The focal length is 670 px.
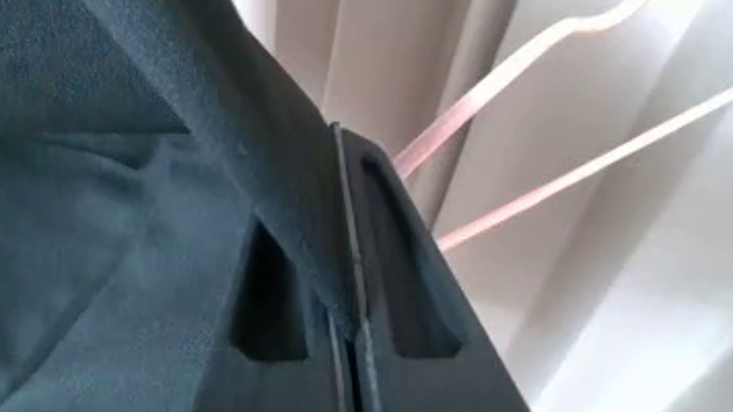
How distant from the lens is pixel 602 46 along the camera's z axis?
56.6cm

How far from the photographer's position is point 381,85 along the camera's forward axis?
790 mm

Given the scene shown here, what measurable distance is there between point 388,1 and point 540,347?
45.1 centimetres

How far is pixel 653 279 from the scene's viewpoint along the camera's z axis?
2.109 ft

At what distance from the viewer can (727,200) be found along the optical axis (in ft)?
1.766

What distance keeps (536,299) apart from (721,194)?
0.987 ft

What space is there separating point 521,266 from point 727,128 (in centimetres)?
32.3

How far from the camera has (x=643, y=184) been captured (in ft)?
1.964

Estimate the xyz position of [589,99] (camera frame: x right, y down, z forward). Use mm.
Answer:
(191, -93, 602)

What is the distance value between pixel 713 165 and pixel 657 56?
0.092 meters

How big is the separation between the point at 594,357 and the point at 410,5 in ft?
1.421

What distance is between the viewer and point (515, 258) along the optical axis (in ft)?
2.604

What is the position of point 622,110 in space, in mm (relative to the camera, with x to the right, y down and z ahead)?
(211, -80, 581)

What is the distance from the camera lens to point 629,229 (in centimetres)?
63.9

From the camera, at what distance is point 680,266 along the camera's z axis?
0.610 meters

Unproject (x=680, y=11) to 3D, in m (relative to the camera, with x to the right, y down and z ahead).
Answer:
(0.221, -0.139, 0.497)

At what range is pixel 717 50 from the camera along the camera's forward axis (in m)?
0.489
